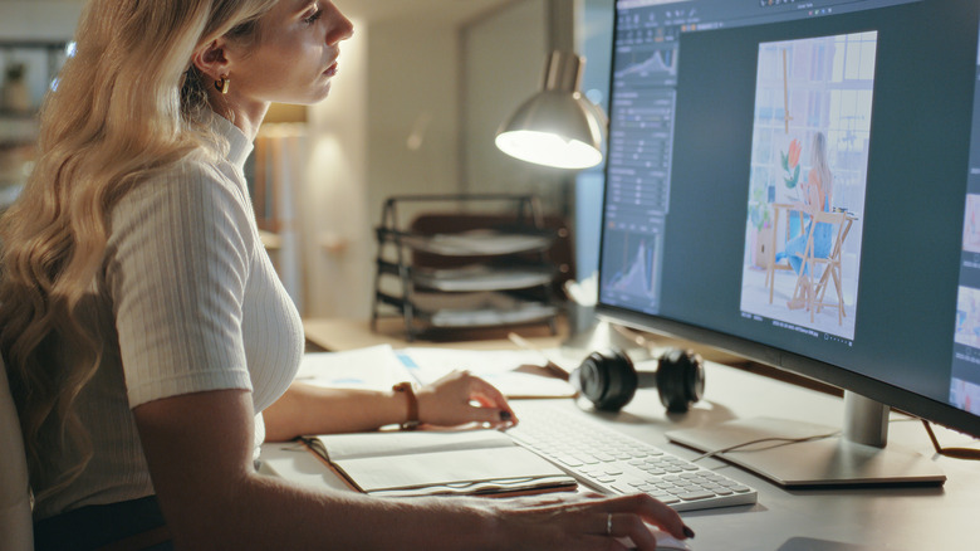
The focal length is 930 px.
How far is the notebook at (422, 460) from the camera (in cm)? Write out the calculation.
Edges: (303, 439), (575, 485)
Physical span ≈ 29.0 cm
Apparent span = √((575 - 303)² + (485 - 439)²) = 276 px
Depth = focal length · physical span / apparent span = 930 · 29.0 / 276 = 97.7 cm
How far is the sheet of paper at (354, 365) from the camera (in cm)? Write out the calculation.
Edges: (295, 376), (413, 377)
Physical span ≈ 18.4 cm
Apparent span = √((413 - 295)² + (377 - 376)²) = 118 px
Depth = focal length · physical span / apparent span = 930 · 18.4 / 118 = 145.0 cm
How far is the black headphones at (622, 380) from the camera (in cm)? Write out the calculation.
Edges: (574, 381), (705, 381)
Physical span ≈ 17.4 cm
Apparent span = 705 - 574 = 131 px
Depth = focal length · physical span / apparent span = 930 · 17.4 / 131 = 123.5 cm
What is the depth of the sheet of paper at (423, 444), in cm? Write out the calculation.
Edges: (312, 449), (512, 439)
Physical span ≈ 23.0 cm
Apparent span = √((512 - 312)² + (449 - 439)²) = 200 px
Depth = focal length · physical span / apparent span = 930 · 23.0 / 200 = 107.0 cm
